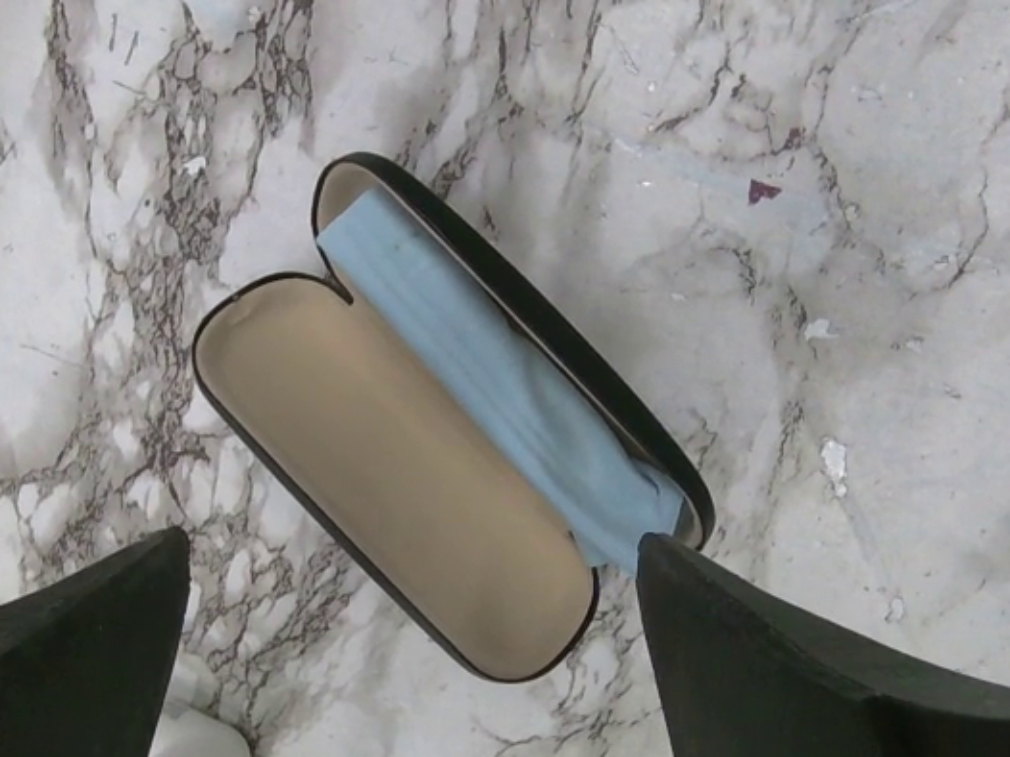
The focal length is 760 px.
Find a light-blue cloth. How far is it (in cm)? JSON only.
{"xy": [613, 498], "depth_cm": 22.3}
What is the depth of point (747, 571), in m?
0.25
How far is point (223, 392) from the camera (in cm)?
24.5
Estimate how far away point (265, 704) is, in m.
0.32
